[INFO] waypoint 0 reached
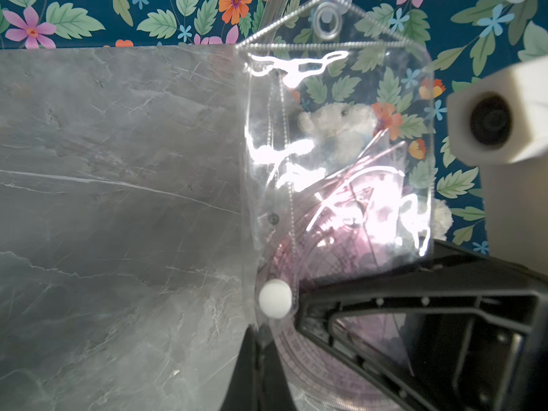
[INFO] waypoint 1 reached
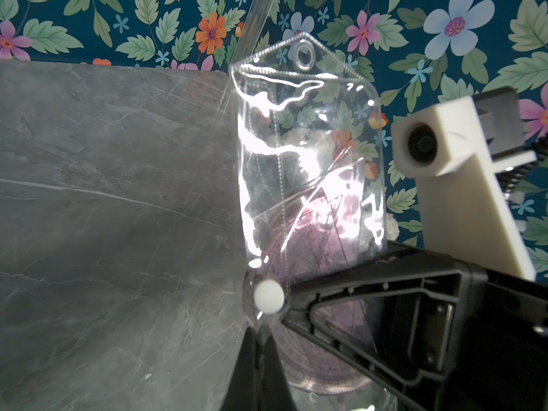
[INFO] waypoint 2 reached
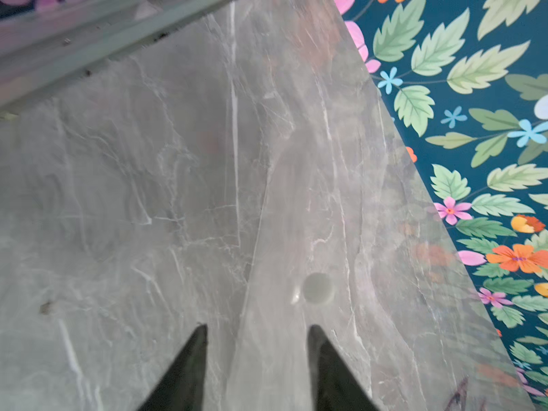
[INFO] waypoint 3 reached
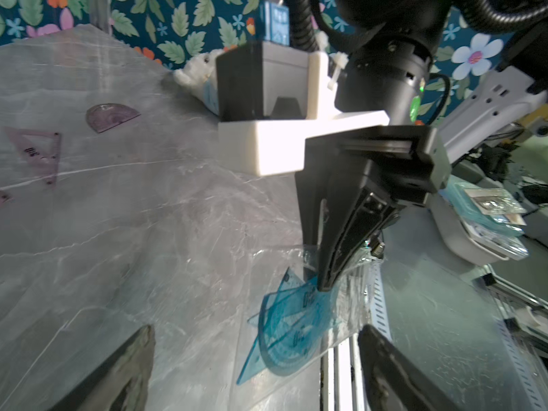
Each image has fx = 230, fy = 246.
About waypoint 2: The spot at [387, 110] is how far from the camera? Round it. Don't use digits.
Fourteen inches
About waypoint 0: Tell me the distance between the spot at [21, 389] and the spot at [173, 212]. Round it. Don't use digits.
Eight inches
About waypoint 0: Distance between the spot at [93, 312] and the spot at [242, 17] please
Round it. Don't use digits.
Twenty-four inches
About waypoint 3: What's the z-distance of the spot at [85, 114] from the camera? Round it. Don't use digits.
Sixteen inches
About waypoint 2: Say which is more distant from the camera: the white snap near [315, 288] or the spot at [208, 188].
The white snap near [315, 288]
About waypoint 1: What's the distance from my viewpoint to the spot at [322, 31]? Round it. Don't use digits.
Twenty inches
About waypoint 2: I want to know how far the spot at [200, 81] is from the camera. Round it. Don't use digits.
Seven inches
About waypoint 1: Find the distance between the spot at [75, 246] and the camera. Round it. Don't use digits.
Ten inches
